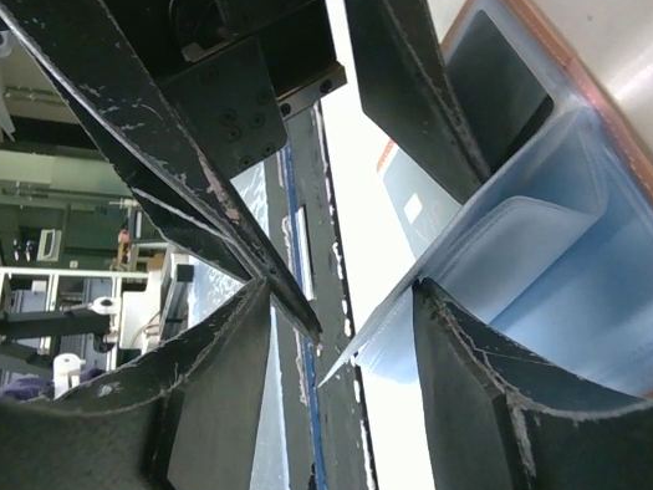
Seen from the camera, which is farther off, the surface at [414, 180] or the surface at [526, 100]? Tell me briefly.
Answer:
The surface at [414, 180], it's more distant.
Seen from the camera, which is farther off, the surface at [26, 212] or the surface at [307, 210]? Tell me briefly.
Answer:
The surface at [26, 212], it's more distant.
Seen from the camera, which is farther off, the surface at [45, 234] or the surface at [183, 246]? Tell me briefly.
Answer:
The surface at [45, 234], it's more distant.
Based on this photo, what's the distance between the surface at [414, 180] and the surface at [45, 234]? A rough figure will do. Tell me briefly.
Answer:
Straight line: 508 cm.
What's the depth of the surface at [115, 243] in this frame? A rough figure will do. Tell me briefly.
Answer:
About 489 cm.
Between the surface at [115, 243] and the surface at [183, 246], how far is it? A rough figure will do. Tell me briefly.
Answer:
The distance is about 505 cm.
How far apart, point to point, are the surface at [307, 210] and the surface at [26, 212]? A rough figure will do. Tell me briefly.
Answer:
Close to 498 cm.
